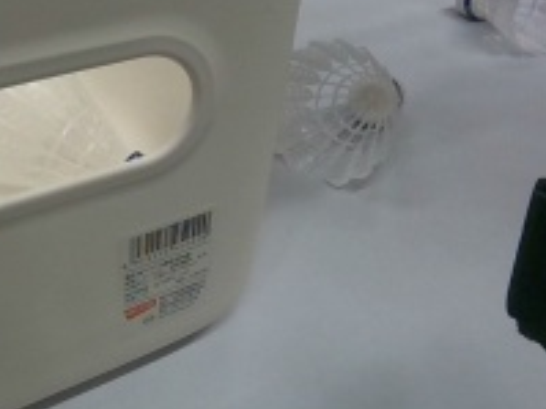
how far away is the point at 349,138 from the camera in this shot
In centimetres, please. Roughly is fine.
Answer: About 31 cm.
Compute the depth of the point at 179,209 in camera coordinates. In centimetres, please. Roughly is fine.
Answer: About 16 cm.
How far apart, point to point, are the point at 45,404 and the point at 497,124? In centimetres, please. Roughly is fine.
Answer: About 27 cm.
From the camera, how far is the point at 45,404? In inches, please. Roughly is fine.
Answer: About 7 in.
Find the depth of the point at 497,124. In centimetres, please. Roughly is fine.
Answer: About 34 cm.
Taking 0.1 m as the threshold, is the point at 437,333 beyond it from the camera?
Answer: Yes.
